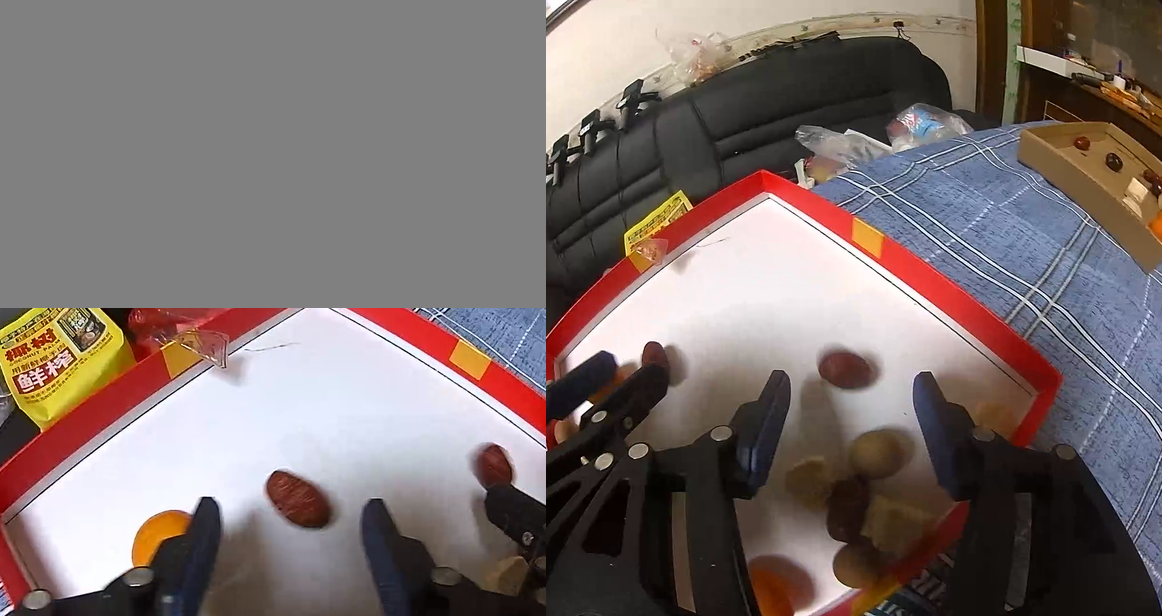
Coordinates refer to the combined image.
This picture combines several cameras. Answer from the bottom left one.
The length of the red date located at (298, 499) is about 1.4 inches.
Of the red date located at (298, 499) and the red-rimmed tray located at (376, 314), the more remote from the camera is the red-rimmed tray.
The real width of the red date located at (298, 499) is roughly 0.8 inches.
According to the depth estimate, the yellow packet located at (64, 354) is 21.9 inches from the camera.
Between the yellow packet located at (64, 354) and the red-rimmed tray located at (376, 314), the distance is 22.5 inches.
